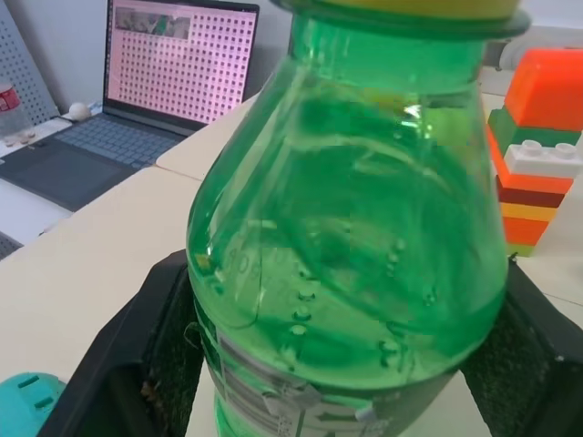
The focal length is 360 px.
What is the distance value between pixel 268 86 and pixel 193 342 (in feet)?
0.172

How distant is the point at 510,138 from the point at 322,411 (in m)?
0.194

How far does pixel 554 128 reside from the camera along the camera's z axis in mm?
187

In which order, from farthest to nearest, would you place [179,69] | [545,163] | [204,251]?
[179,69] → [545,163] → [204,251]

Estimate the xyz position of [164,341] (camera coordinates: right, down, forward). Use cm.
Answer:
(-2.2, 2.1, 6.2)

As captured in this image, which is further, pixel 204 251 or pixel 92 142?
pixel 92 142

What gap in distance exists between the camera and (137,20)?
76.5 cm

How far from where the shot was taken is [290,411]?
0.209 feet

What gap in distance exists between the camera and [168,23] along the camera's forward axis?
74.5cm

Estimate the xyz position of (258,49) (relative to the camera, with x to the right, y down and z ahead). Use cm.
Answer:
(-6.4, -33.4, 70.2)

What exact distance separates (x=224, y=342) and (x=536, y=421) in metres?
0.056

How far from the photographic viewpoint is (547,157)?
0.604 ft

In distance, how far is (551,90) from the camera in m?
0.178

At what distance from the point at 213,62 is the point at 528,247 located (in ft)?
2.280

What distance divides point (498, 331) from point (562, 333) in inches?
0.44

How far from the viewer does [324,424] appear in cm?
6.5

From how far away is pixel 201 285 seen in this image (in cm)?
6.3

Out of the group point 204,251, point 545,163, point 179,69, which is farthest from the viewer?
point 179,69

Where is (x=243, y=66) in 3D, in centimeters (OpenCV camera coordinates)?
(-9.4, -30.8, 71.8)

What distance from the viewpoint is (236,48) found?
709mm

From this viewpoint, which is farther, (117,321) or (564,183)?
(564,183)

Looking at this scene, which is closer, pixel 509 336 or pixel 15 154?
pixel 509 336

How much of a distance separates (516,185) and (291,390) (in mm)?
189
